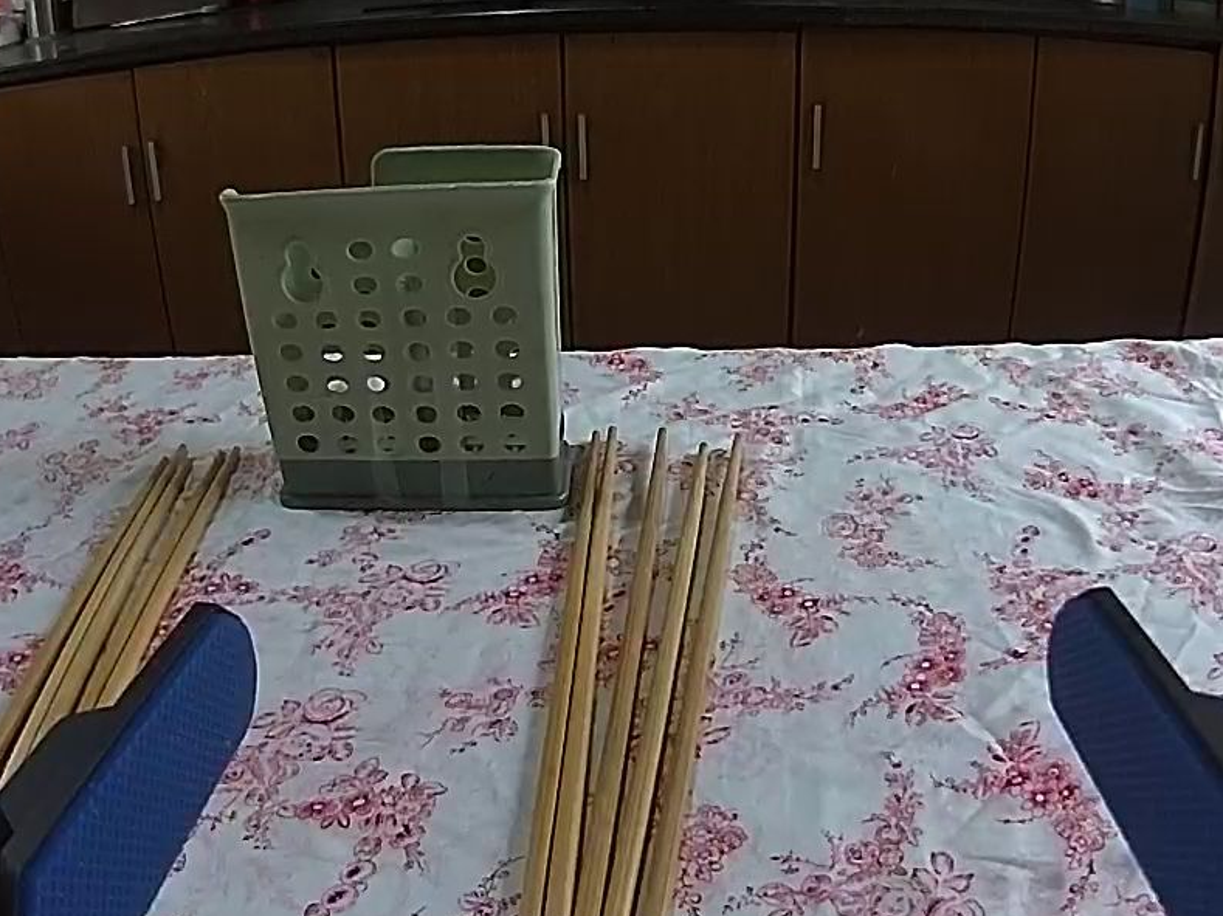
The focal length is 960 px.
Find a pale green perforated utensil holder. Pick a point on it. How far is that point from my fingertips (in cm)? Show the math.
Where the fingertips would meet: pixel (662, 595), depth ≈ 12.9 cm
Pale green perforated utensil holder: pixel (417, 332), depth ≈ 36.8 cm
Ahead = object depth - fingertip depth = 36.8 - 12.9 = 23.9 cm
Right of the fingertips ≈ -9.4 cm
Down from the fingertips ≈ -3.6 cm
Distance = √(ahead² + right² + down²) = √(23.9² + (-9.4)² + (-3.6)²) = 25.9 cm
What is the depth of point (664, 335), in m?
1.654
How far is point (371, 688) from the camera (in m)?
0.294
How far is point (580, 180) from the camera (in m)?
1.543
